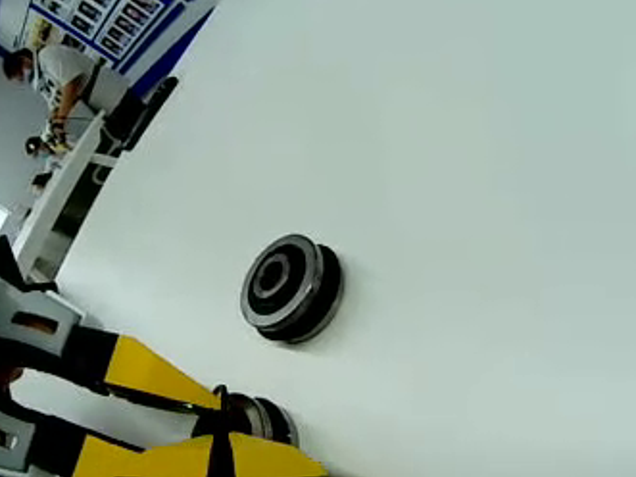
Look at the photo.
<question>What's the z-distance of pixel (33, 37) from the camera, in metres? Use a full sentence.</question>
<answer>The distance from the camera to pixel (33, 37) comes out to 2.872 meters.</answer>
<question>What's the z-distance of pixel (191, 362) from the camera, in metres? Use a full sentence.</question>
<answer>The distance from the camera to pixel (191, 362) comes out to 0.198 meters.</answer>
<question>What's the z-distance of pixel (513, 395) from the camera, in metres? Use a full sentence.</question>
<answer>The distance from the camera to pixel (513, 395) comes out to 0.096 meters.</answer>
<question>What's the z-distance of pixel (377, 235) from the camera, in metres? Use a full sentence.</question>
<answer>The distance from the camera to pixel (377, 235) comes out to 0.163 meters.</answer>
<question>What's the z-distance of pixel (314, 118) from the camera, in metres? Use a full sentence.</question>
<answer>The distance from the camera to pixel (314, 118) comes out to 0.246 meters.</answer>
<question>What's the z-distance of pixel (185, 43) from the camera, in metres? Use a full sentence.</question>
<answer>The distance from the camera to pixel (185, 43) comes out to 2.796 meters.</answer>
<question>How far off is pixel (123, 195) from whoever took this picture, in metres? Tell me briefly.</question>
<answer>The image puts pixel (123, 195) at a depth of 0.483 meters.</answer>
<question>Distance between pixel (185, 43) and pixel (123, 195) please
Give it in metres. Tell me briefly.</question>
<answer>The 3D distance between pixel (185, 43) and pixel (123, 195) comes to 2.838 meters.</answer>
